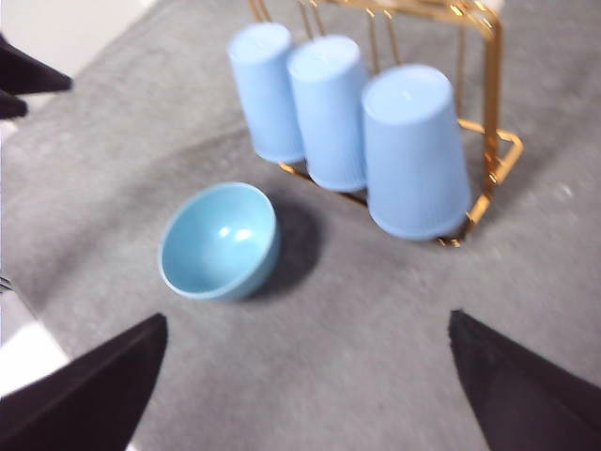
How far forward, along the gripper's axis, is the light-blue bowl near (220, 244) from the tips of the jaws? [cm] 29.7 cm
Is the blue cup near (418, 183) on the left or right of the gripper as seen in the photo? right
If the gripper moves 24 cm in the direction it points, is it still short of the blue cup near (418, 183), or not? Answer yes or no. no
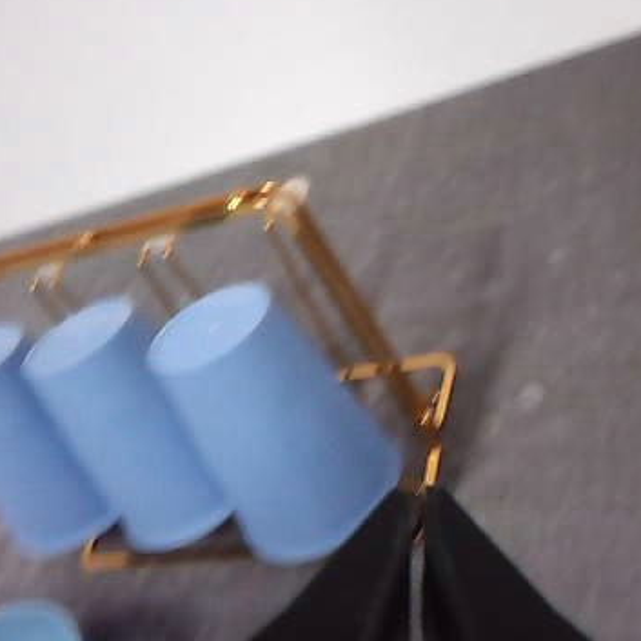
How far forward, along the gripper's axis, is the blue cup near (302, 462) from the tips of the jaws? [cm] 19.2 cm
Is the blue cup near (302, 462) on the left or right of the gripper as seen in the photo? left
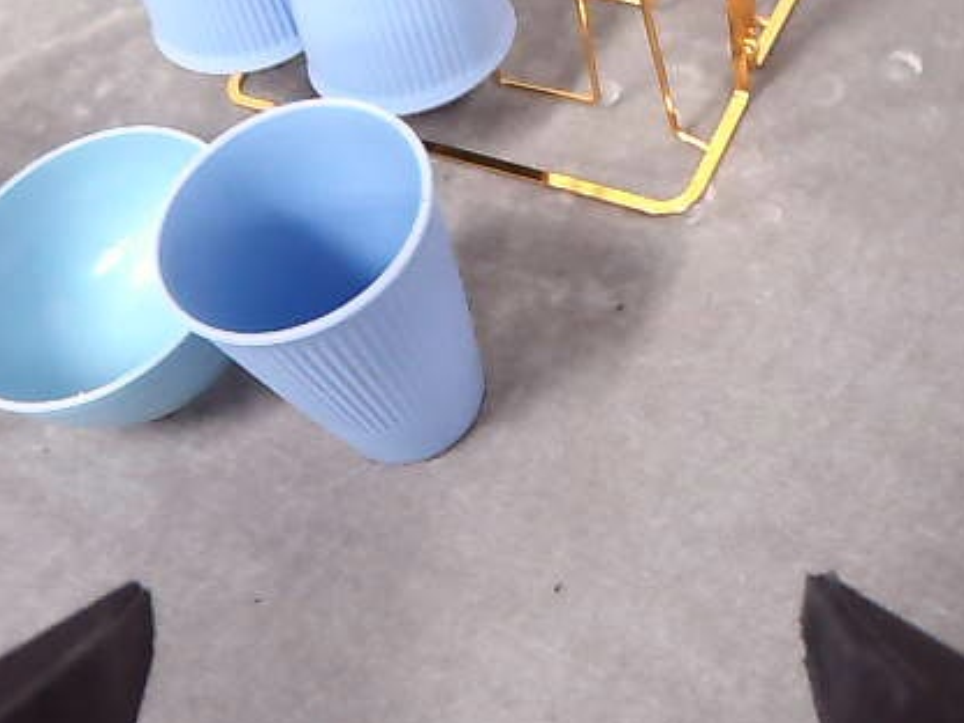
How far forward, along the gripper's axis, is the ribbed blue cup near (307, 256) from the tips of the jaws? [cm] 22.6 cm
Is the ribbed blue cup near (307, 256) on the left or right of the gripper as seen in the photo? left
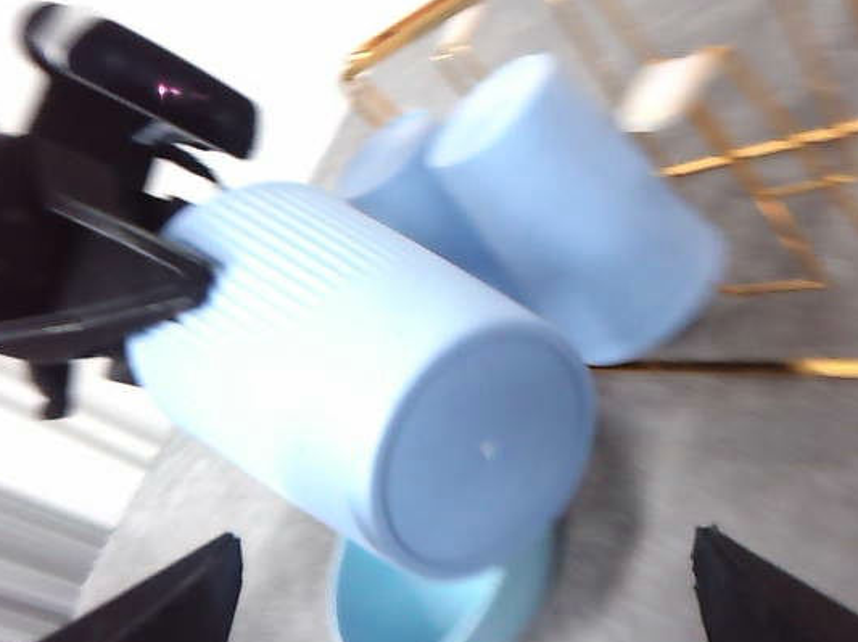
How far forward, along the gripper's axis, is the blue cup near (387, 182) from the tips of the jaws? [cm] 21.6 cm
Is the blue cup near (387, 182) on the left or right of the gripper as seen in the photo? left
